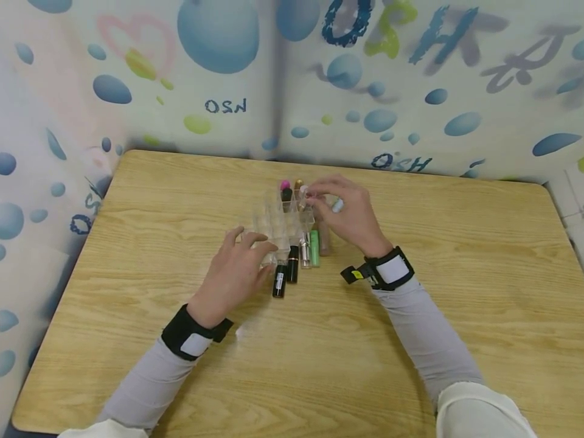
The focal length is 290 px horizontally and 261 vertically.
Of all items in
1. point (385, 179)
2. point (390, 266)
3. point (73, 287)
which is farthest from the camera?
point (385, 179)

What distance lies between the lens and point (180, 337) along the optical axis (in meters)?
0.36

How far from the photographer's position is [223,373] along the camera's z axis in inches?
18.45

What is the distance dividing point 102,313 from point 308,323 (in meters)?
0.37

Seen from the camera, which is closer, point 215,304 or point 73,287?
point 215,304

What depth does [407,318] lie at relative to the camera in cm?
44.4

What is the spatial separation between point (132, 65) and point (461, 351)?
704mm

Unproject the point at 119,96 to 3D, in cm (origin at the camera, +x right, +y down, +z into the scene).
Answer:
(-33.0, -26.2, 52.9)

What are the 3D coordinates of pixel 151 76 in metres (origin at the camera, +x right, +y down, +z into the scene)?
(-0.246, -0.276, 0.486)

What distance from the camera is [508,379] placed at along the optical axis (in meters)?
0.51

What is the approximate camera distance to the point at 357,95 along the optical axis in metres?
0.52

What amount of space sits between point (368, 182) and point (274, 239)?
0.28 metres

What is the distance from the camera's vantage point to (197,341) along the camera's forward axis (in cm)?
36.6

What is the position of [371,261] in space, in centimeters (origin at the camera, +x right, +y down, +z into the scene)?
(12.3, 7.4, 46.0)

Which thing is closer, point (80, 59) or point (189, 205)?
point (80, 59)

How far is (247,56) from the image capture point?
44.6 cm

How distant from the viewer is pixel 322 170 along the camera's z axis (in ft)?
2.25

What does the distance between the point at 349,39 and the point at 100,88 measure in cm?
45.0

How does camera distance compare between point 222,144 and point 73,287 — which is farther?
point 222,144

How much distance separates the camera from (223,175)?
64.5 cm

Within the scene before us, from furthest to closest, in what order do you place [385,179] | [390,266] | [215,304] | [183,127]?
[385,179]
[183,127]
[390,266]
[215,304]

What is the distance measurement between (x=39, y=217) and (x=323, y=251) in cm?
49.6

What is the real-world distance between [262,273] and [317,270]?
13.7cm
